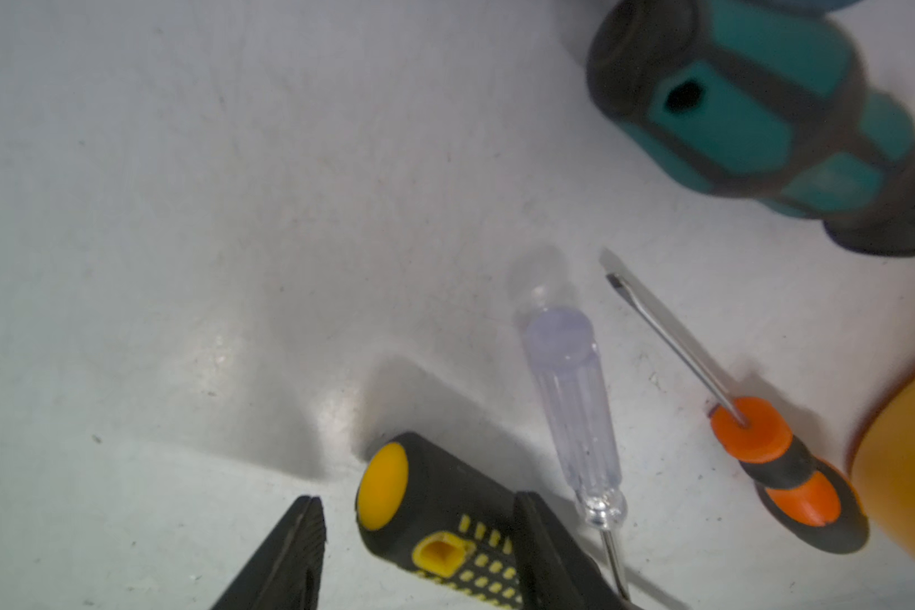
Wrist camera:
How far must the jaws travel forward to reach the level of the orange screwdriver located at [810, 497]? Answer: 0.017 metres in the pointing direction.
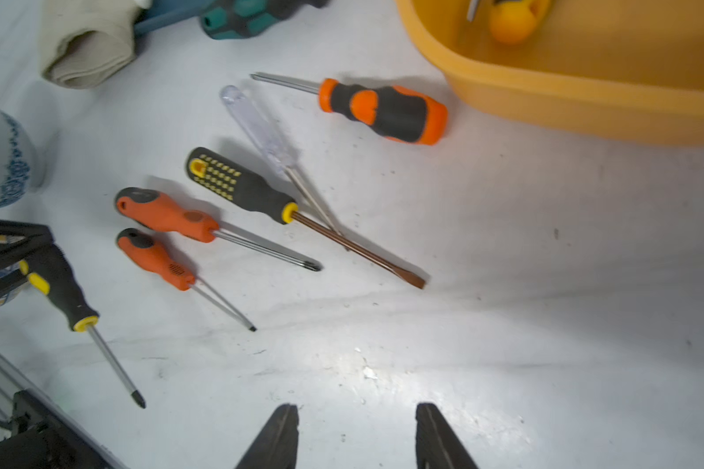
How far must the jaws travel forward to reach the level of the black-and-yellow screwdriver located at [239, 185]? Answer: 0.135 metres in the pointing direction.
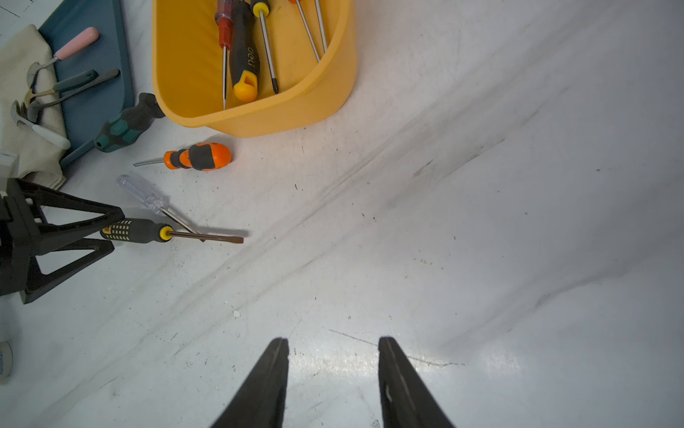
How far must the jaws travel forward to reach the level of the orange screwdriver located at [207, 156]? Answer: 0.159 metres in the pointing direction.
